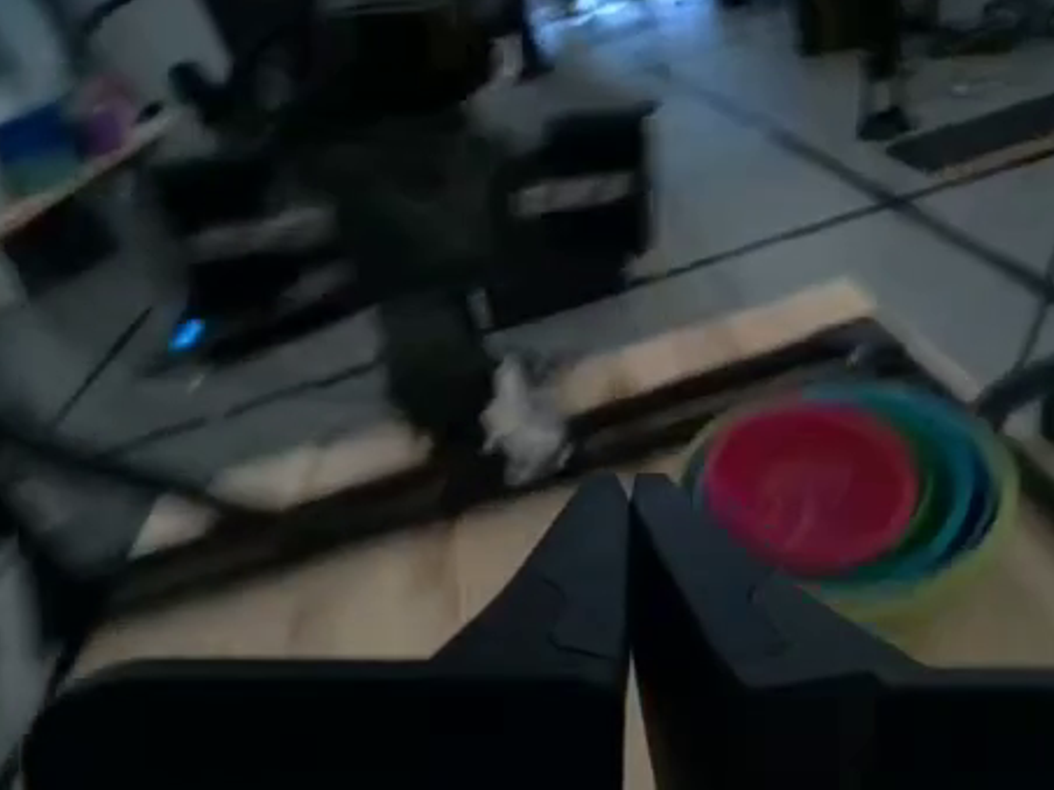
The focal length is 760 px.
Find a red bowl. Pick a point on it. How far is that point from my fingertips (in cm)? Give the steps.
Where the fingertips would meet: pixel (617, 502), depth ≈ 10.9 cm
Red bowl: pixel (812, 483), depth ≈ 45.5 cm
Forward = object depth - fingertip depth = 45.5 - 10.9 = 34.6 cm
Right of the fingertips ≈ 15.1 cm
Down from the fingertips ≈ 4.7 cm
Total distance = √(forward² + right² + down²) = √(34.6² + 15.1² + 4.7²) = 38.0 cm
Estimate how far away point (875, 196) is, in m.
2.93
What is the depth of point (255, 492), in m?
0.74
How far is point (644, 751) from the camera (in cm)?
41.8
